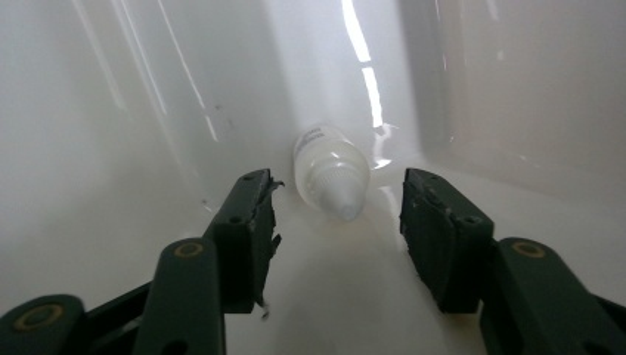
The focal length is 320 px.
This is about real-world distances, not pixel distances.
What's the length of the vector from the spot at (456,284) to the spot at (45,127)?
My estimate is 20.2 cm.
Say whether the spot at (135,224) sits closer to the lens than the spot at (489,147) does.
No
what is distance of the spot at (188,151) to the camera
Estimated at 17.4 cm.
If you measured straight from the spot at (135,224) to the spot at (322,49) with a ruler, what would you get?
14.3 cm
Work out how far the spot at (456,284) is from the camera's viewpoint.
Its depth is about 7.4 cm.
